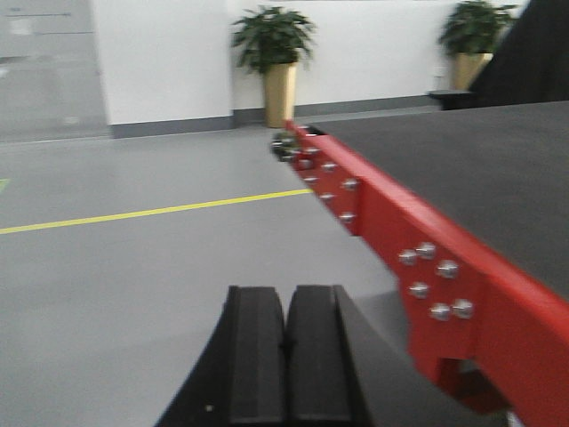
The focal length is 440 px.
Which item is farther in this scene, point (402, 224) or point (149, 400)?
point (149, 400)

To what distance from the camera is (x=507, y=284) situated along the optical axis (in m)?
0.358

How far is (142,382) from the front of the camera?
1288mm

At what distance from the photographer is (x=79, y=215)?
2.316m

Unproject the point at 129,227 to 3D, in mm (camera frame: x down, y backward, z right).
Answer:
(140, -2134, -751)

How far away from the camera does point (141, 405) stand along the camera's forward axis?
1225mm

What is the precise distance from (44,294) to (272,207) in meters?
1.109

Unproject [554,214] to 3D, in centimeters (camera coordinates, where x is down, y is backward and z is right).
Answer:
(1.9, -51.1, 30.9)

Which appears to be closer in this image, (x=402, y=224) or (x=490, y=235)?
(x=490, y=235)

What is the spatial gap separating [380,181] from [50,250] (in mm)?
1806

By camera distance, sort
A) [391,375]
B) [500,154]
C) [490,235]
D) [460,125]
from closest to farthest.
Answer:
[391,375] < [490,235] < [500,154] < [460,125]

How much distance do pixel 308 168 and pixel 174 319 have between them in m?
0.974

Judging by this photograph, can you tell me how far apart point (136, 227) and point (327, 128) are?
1.541 metres

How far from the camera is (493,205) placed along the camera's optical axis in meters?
0.535

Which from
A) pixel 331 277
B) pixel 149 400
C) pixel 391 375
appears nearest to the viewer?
pixel 391 375

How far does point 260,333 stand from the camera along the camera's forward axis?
10.2 centimetres

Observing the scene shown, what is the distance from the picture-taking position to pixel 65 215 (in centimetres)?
231.6

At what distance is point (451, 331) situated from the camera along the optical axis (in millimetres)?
430

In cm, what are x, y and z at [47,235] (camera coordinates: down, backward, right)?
(17.7, -212.5, -113.6)

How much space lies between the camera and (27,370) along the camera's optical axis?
1.356m

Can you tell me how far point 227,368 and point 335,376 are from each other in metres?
0.025

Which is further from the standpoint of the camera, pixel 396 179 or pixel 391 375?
pixel 396 179

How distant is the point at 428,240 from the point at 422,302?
0.227 ft
